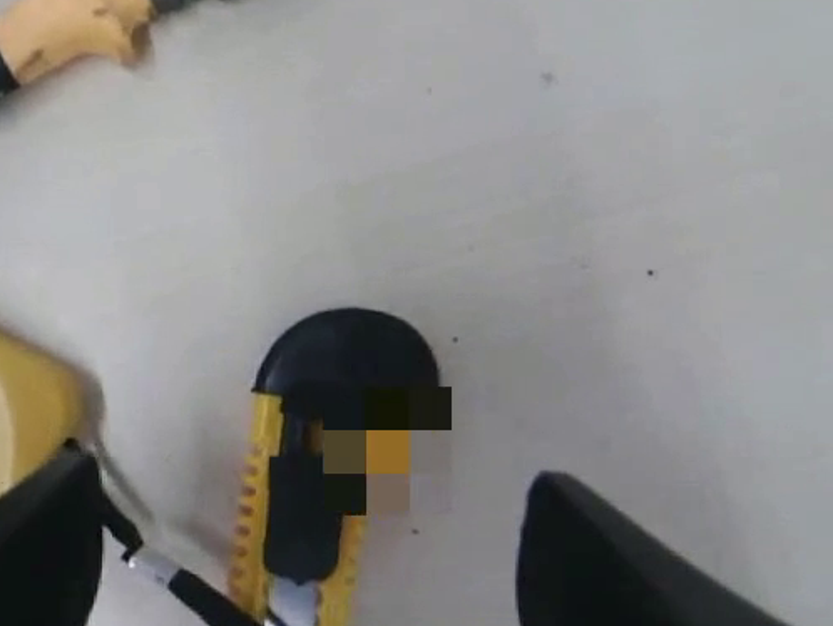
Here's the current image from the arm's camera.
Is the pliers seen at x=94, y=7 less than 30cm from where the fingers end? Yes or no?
Yes
